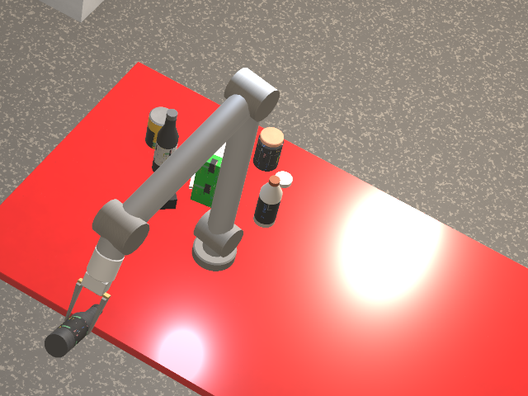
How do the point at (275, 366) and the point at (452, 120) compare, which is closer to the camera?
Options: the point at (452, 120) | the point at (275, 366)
the point at (275, 366)
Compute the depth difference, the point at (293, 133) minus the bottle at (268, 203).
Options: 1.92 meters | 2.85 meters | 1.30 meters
1.30 meters
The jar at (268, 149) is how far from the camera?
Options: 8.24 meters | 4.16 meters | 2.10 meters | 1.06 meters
4.16 meters
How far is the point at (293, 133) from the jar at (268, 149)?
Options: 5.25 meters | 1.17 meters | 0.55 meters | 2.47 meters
1.17 meters
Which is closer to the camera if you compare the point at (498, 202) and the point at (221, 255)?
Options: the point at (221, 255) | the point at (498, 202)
the point at (221, 255)
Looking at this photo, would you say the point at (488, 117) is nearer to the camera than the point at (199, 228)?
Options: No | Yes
No
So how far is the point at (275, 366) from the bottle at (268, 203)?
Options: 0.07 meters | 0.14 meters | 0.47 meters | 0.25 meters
0.47 meters
